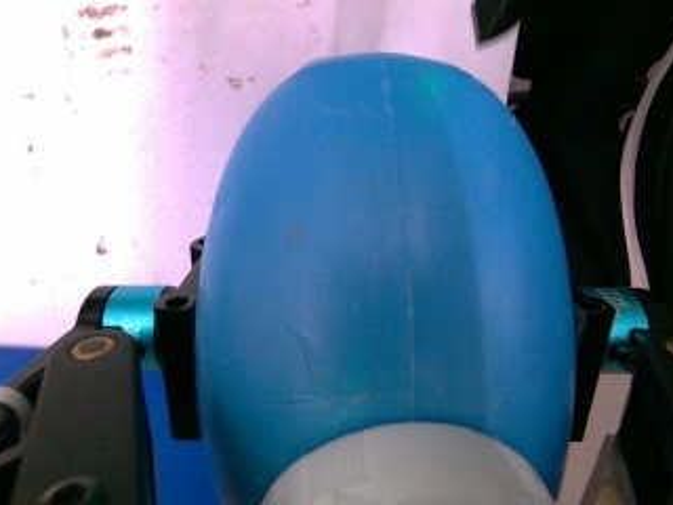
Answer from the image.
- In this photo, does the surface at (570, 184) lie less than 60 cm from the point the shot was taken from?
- yes
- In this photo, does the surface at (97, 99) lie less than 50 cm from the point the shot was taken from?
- yes
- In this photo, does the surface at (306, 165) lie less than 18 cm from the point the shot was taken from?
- yes
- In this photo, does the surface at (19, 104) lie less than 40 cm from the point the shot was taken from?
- yes
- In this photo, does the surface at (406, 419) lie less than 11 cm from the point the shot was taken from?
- yes
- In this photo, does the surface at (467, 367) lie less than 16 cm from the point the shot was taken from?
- yes
